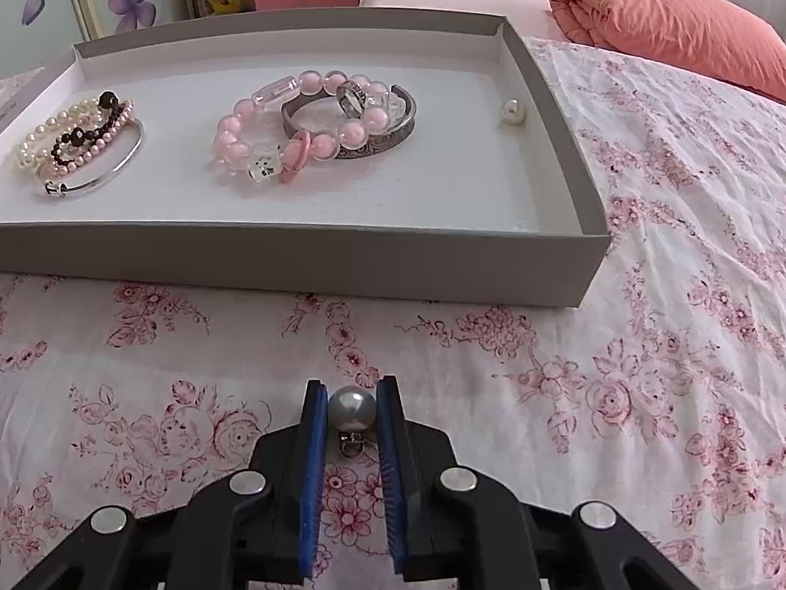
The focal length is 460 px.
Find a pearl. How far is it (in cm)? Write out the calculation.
Pixel: (350, 405)
Edges: (351, 385), (351, 432)
Size in pixels = 432 - 385 = 47 px
Actual size ≈ 1.3 cm
Depth = focal length · actual size / size in pixels = 460 · 1.3 / 47 = 12.7 cm
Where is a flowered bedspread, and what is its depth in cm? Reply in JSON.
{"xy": [699, 395], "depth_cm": 11.9}
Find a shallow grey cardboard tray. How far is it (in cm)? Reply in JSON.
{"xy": [371, 262], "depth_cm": 13.5}
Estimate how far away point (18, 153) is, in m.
0.225
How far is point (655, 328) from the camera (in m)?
0.138
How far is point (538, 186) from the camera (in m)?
0.182
